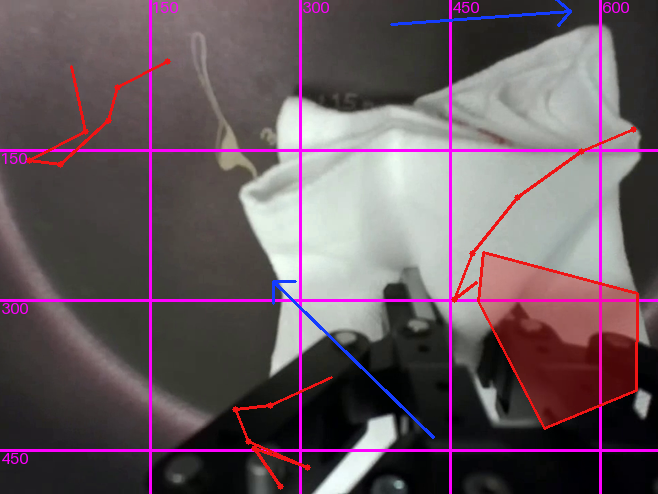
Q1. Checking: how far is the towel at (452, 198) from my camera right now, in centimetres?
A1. 14.6

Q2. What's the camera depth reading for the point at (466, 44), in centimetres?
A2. 14.6

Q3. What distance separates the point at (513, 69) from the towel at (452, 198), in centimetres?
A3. 4.3

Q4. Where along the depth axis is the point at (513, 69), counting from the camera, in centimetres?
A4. 14.8

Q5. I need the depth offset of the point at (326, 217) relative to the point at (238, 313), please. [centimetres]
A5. -2.9

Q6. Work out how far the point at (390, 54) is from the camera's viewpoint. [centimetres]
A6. 14.9

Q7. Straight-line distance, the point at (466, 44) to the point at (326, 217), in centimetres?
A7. 6.6

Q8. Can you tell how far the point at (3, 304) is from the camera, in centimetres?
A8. 17.8

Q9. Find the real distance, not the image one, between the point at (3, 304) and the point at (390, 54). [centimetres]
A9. 15.4

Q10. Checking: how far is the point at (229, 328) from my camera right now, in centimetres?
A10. 19.1

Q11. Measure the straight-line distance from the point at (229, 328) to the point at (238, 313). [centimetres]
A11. 0.8

